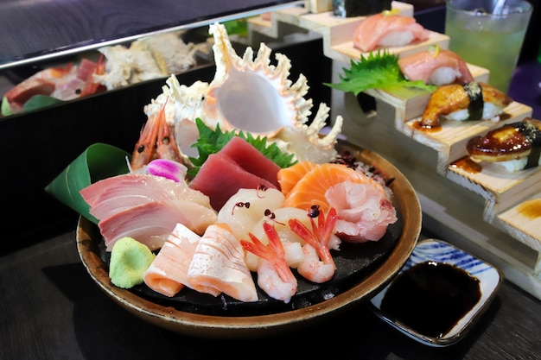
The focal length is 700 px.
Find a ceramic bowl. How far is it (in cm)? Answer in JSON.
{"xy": [276, 318], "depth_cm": 43.3}
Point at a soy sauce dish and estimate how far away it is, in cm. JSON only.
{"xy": [437, 293], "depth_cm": 50.2}
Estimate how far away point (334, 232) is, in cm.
47.6
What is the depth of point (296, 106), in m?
0.55
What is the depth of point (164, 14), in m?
0.62
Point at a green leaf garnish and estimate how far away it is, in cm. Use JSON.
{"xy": [224, 137], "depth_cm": 52.6}
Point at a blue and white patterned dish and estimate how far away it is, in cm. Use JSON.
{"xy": [455, 260], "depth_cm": 52.7}
